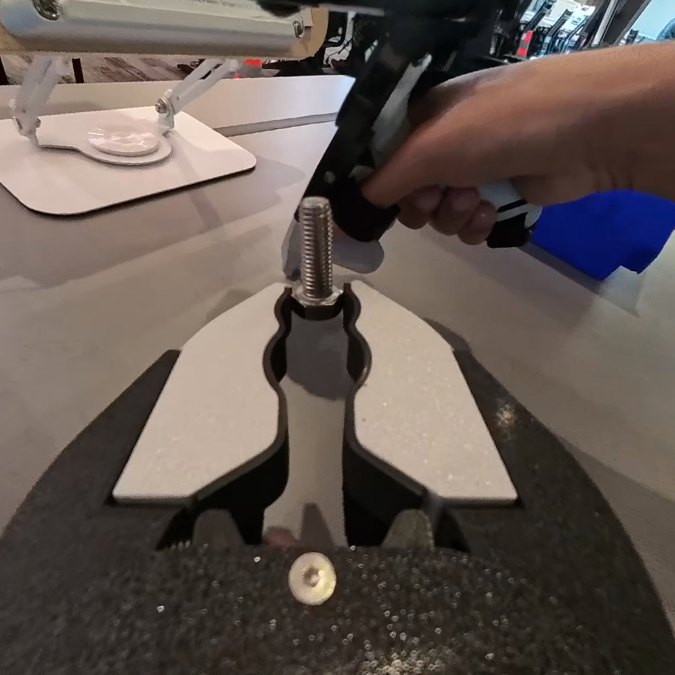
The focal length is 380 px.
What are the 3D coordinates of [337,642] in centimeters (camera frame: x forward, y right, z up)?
(4.6, 0.0, -3.5)

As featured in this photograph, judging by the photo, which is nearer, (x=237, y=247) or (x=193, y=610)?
(x=193, y=610)

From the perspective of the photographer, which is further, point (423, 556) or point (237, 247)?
point (237, 247)

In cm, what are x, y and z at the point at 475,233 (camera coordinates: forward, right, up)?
(21.8, 7.8, 6.1)

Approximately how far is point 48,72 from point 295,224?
0.20m

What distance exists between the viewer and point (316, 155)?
45.9cm

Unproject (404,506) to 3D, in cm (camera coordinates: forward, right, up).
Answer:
(6.9, 1.1, -2.9)

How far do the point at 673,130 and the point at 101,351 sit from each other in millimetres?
285

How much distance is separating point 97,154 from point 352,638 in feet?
1.31

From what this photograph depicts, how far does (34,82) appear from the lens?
25.1cm

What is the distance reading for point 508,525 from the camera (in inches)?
2.45

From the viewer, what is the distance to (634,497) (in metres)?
0.24

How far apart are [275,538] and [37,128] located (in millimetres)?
381

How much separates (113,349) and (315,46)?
0.33 meters

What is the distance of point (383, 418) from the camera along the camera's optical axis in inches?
3.07

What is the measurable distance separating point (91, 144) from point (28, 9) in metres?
0.17

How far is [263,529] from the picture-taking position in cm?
17.2

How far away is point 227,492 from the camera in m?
0.07

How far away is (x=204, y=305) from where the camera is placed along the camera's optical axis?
24.9cm

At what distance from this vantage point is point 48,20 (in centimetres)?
17.2
